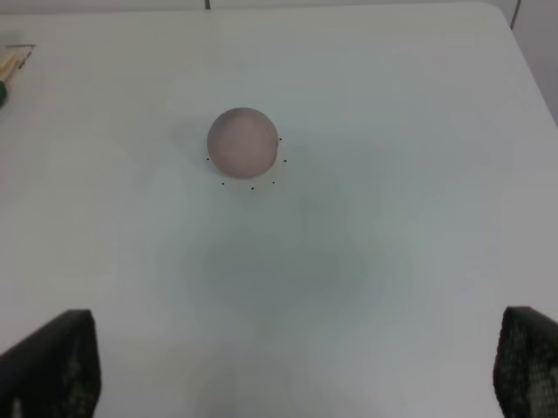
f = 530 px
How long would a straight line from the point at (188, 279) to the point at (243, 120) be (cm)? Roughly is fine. 15
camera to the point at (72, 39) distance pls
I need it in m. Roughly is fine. 0.64
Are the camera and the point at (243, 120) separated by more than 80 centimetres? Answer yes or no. no
